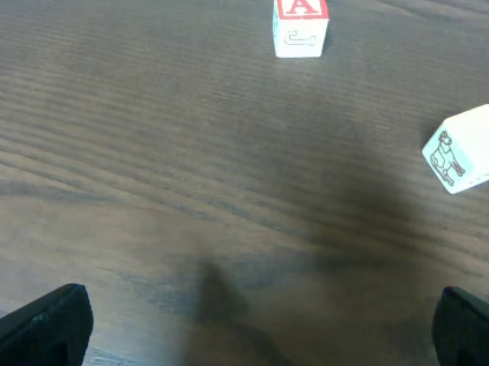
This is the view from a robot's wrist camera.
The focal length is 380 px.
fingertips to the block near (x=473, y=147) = Right: 10.2 cm, then up: 0.5 cm, then forward: 9.4 cm.
